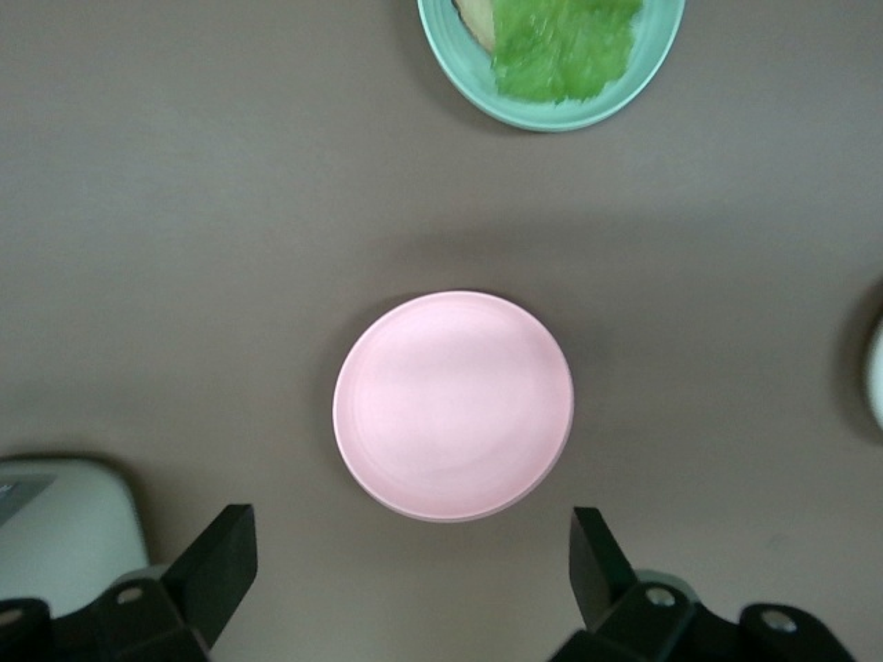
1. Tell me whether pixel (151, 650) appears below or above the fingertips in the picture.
Pixel (151, 650) appears below the fingertips in the picture.
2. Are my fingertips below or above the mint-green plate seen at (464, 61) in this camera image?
In the camera image, the fingertips are below the mint-green plate seen at (464, 61).
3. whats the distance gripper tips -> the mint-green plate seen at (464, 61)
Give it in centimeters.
My estimate: 34.9 cm.
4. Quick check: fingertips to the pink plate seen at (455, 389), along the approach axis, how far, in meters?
0.296 m more.
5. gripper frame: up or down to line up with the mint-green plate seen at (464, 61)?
Go up.
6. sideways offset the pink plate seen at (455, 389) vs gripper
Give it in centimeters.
1.8 cm to the right or so.
